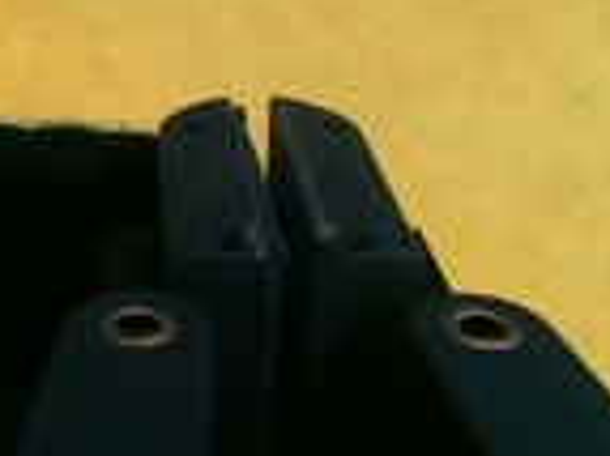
Prompt: Would you say the spot at pixel (x=151, y=347) lies more than 0.1 m from where the camera is? (Y/N)
Response: N

Prompt: Would you say the spot at pixel (x=479, y=181) or the spot at pixel (x=607, y=10) is farther from the camera?
Response: The spot at pixel (x=607, y=10)

Prompt: From the camera's point of view, is the spot at pixel (x=415, y=436) more than 0.05 m away? (Y/N)
Response: Y

Prompt: So how far away from us is the spot at pixel (x=339, y=372) in this picture in meters?
Response: 0.084 m

